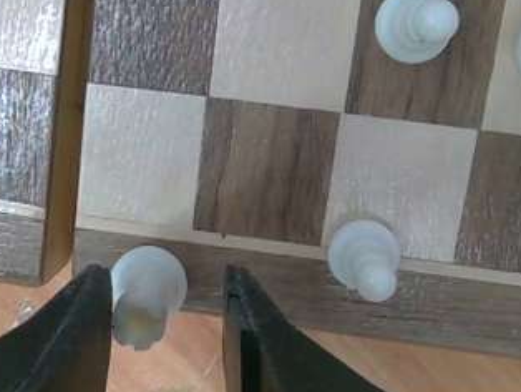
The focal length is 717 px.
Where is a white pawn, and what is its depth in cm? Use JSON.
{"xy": [146, 291], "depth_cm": 15.8}
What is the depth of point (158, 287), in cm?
16.0
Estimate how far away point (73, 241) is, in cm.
17.6
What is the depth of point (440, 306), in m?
0.16
